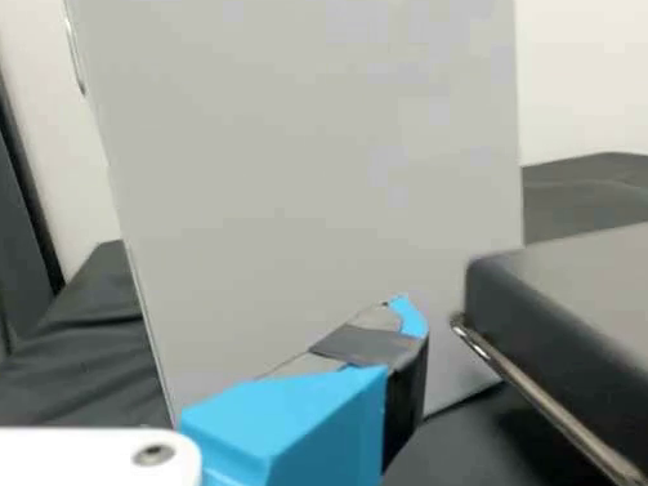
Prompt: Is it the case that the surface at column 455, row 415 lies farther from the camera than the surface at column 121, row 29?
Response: Yes

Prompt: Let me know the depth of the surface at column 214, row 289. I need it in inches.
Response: 13.5

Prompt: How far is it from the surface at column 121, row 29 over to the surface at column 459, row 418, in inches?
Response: 12.9

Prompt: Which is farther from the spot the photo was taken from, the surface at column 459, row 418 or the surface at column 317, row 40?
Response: surface at column 459, row 418

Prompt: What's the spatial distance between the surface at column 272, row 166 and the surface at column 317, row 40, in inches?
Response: 3.0

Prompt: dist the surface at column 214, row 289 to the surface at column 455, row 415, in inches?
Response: 7.9

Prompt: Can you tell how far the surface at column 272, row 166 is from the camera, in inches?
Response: 13.3

